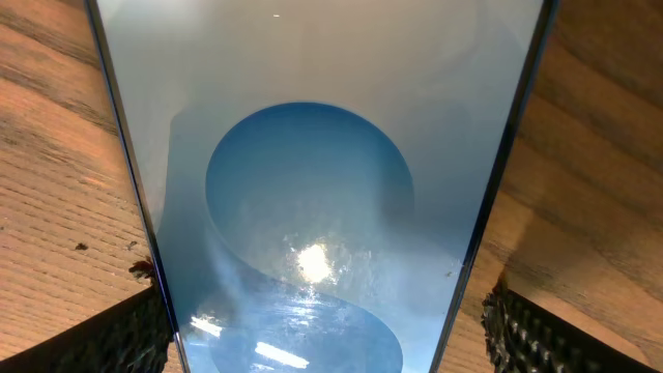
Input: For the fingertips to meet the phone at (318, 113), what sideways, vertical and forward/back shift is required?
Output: 0.2 centimetres to the left, 5.6 centimetres up and 0.5 centimetres back
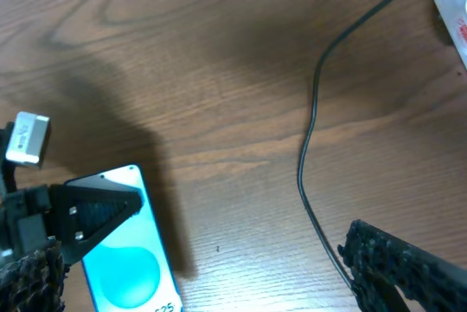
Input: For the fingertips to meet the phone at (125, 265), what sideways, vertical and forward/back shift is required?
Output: 6.5 centimetres to the left, 13.4 centimetres down and 12.5 centimetres forward
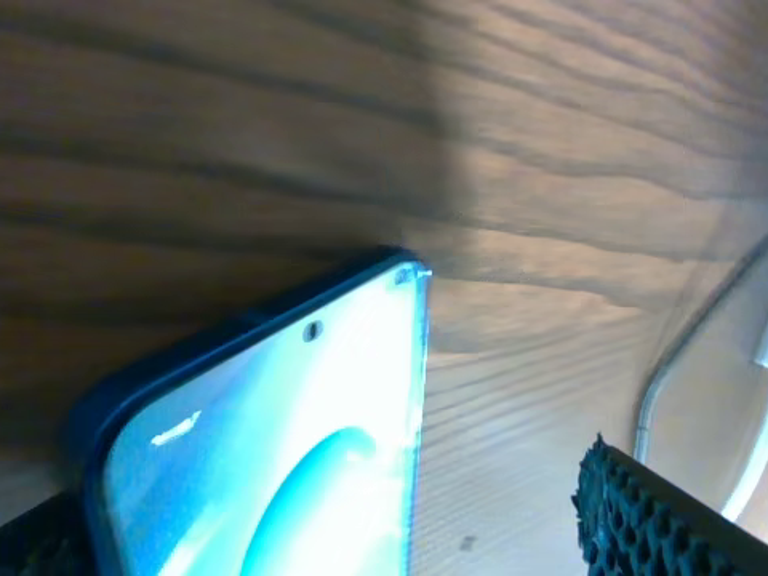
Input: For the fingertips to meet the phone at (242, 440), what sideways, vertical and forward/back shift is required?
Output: 2.1 centimetres to the left, 1.3 centimetres up and 0.6 centimetres back
